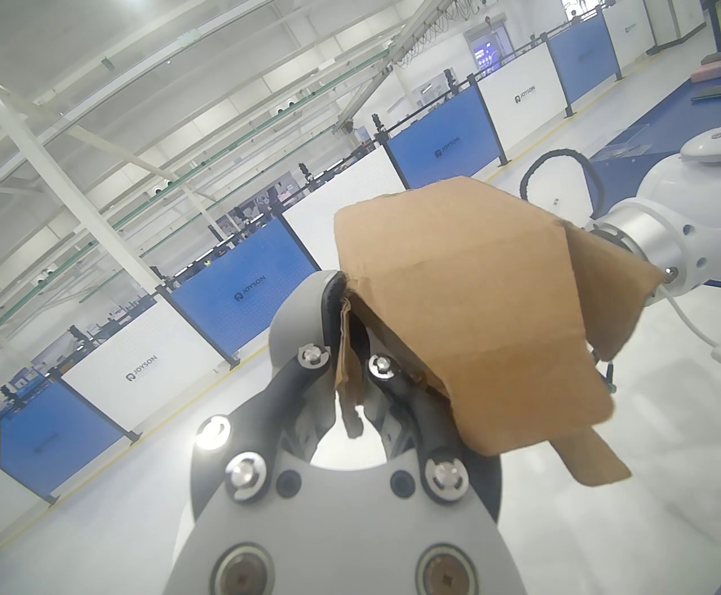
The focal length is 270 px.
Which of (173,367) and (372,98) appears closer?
(173,367)

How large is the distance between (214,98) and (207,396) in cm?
460.0

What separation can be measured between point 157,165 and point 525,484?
235.11 inches

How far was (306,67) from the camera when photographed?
4.57m

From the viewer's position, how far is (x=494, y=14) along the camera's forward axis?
14.844 ft

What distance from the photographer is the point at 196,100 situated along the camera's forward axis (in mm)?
4185

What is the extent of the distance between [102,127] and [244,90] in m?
2.29

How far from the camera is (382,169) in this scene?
9.955 feet

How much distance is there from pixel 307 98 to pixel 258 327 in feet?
13.95

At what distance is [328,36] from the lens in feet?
14.26

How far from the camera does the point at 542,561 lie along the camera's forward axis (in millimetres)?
240

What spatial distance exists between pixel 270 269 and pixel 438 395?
3191mm

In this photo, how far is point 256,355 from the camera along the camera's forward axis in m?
3.00

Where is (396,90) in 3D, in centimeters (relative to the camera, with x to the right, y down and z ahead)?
(88.6, -396.7, 501.4)

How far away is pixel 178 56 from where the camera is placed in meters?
3.61

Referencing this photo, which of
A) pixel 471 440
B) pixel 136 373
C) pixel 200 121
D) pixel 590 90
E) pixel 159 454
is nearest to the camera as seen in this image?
pixel 471 440

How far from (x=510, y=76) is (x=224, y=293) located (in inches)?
171.05

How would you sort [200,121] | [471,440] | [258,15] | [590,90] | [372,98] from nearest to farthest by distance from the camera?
[471,440], [590,90], [258,15], [200,121], [372,98]

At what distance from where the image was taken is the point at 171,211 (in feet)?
15.43

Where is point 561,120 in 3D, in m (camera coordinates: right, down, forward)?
(2.906, -2.421, 3.463)

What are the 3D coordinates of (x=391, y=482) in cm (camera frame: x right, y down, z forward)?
(1.0, 4.3, 6.1)

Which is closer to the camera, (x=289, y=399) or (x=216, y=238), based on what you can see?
(x=289, y=399)

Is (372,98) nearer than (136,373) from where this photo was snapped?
No
